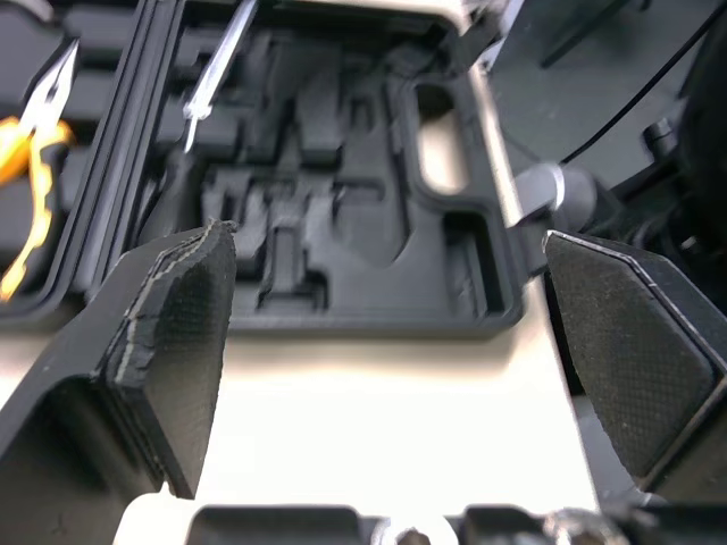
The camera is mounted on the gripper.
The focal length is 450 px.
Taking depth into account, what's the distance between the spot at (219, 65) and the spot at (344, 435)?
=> Approximately 216 millimeters.
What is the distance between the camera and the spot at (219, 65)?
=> Depth: 258 millimeters.
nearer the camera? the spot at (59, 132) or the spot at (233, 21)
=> I'd say the spot at (59, 132).
